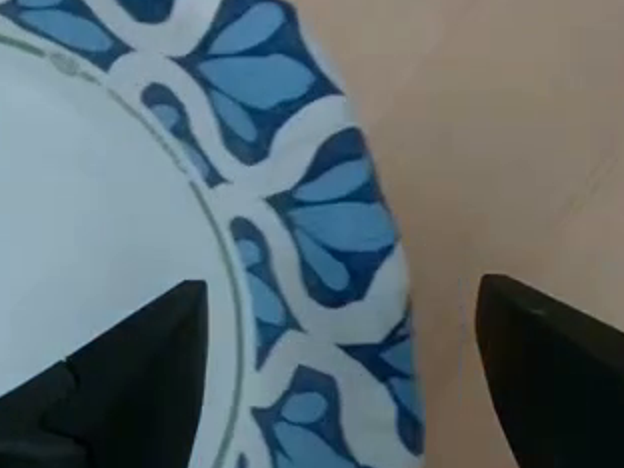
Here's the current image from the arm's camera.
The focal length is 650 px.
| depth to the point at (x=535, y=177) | 6.1 in |
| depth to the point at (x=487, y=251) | 6.1 in |
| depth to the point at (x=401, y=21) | 5.8 in |
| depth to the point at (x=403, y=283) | 4.2 in |
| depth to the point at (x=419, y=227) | 6.0 in |
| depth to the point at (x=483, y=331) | 4.2 in |
